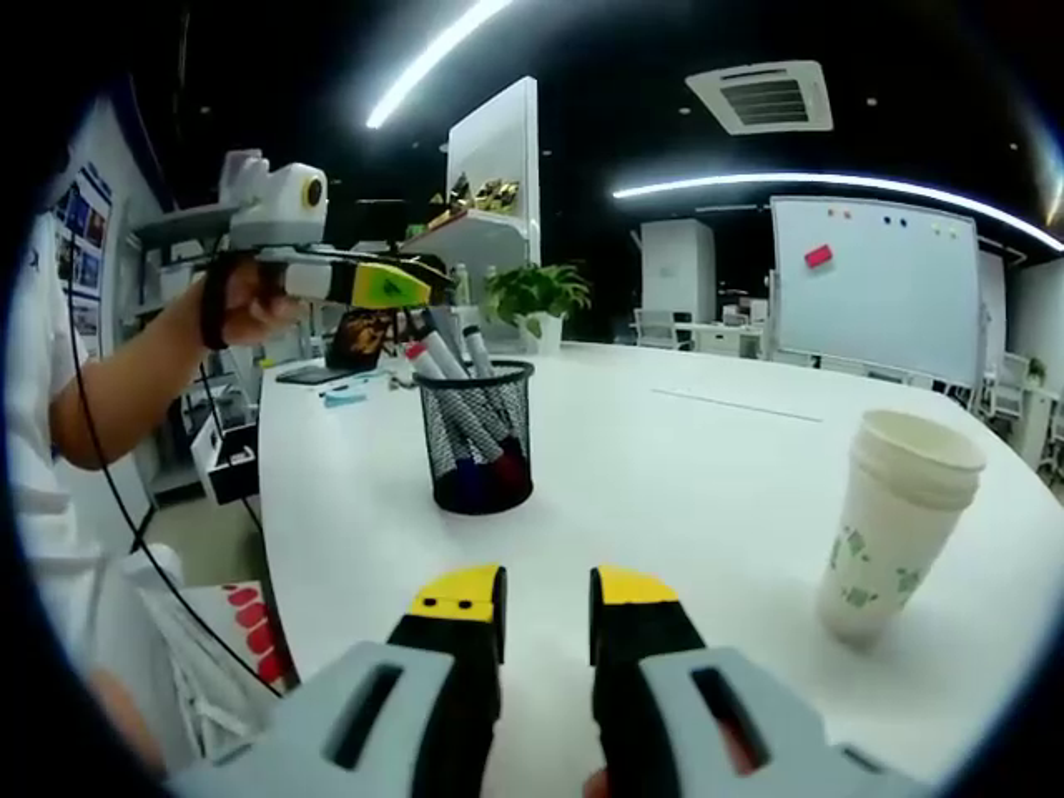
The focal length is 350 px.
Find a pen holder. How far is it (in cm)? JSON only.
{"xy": [474, 416], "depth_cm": 22.1}
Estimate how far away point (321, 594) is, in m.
0.142
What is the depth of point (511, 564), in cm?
18.6
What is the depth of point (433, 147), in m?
2.854
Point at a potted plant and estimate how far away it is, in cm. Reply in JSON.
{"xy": [534, 298], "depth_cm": 104.8}
